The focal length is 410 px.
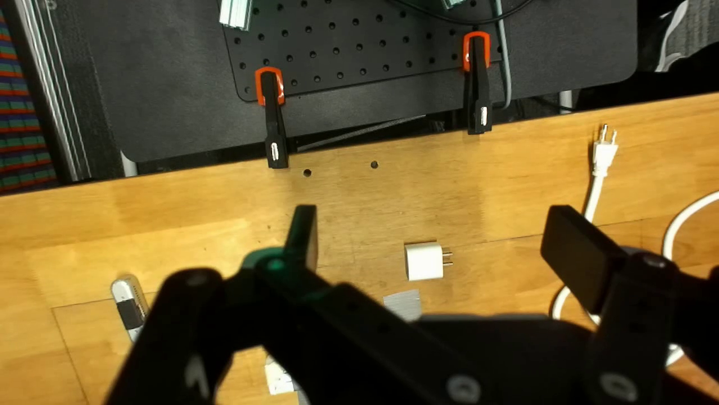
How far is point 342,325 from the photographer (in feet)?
0.276

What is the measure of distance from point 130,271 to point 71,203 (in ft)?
0.353

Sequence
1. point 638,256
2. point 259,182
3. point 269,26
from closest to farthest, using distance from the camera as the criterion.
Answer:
point 638,256, point 269,26, point 259,182

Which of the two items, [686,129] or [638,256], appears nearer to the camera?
[638,256]

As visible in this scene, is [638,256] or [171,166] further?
[171,166]

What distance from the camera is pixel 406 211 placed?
514 mm

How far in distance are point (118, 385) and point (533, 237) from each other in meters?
0.526

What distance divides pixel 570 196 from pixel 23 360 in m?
0.741

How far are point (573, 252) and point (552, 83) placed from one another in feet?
1.359

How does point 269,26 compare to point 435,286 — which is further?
point 435,286

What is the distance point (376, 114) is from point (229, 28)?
189 millimetres

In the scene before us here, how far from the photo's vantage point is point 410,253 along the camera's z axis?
50.7 centimetres

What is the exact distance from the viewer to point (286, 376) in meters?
0.541

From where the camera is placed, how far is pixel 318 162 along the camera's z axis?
499 mm

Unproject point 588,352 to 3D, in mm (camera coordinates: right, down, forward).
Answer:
(41, 26, 74)

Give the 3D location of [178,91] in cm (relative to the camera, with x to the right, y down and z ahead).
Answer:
(-21.1, -13.1, 47.8)

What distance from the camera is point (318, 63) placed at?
468 millimetres

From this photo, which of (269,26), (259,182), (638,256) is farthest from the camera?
(259,182)

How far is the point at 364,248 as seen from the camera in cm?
52.1

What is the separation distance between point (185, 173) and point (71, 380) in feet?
1.069

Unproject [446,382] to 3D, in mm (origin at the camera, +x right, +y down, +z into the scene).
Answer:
(14, 29, 68)

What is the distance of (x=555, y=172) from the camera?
1.684ft

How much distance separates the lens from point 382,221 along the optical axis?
515 millimetres
